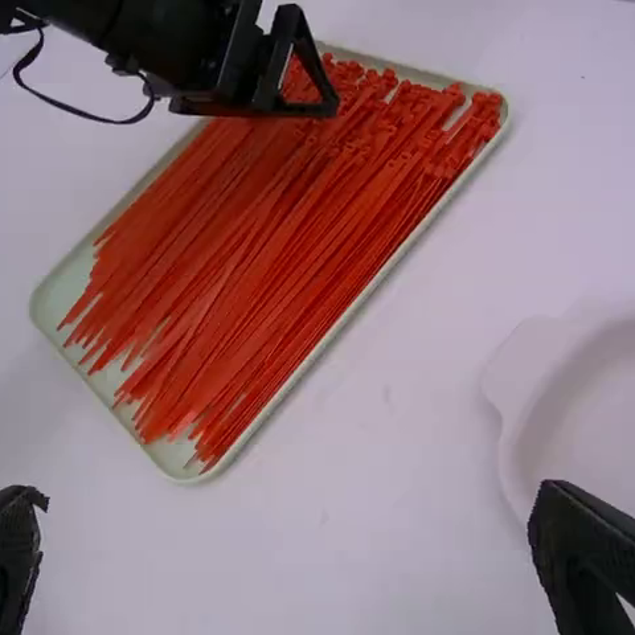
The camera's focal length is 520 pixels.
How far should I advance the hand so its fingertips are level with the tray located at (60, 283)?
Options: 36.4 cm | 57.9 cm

36.4 cm

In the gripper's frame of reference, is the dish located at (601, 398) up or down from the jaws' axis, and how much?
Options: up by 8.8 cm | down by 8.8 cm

down by 8.8 cm

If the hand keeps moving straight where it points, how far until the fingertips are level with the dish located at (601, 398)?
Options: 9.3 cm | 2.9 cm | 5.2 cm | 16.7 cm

16.7 cm

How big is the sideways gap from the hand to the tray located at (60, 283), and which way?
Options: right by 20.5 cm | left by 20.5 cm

left by 20.5 cm

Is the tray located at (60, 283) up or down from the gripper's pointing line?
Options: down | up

down

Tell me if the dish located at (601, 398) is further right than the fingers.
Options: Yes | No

Yes

